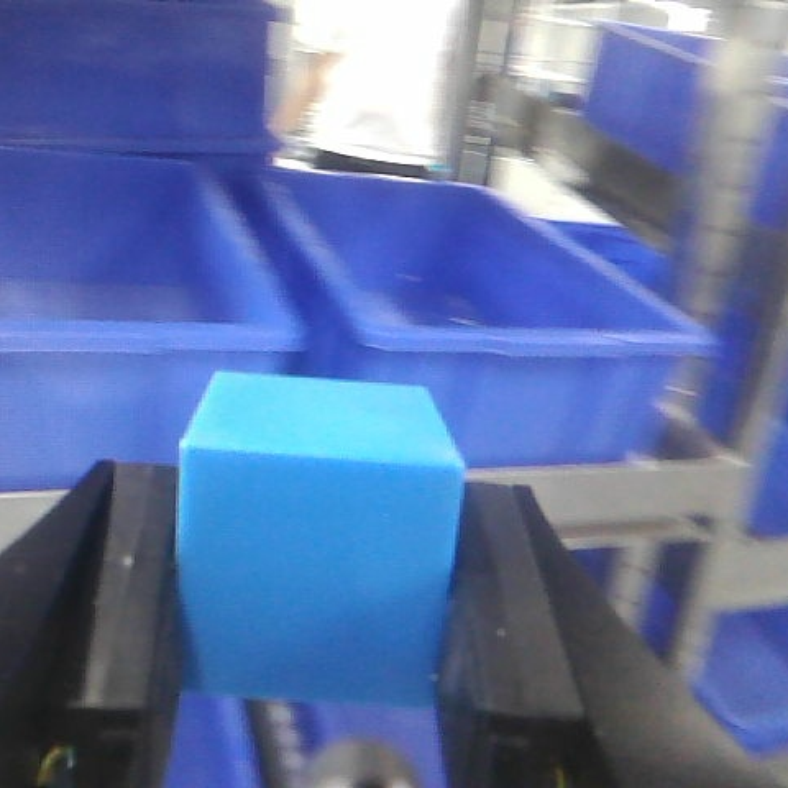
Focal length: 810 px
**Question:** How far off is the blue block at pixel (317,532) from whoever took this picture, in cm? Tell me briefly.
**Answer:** The depth of the blue block at pixel (317,532) is 10.1 centimeters.

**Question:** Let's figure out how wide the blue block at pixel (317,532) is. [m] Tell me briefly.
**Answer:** The width of the blue block at pixel (317,532) is 0.035 meters.

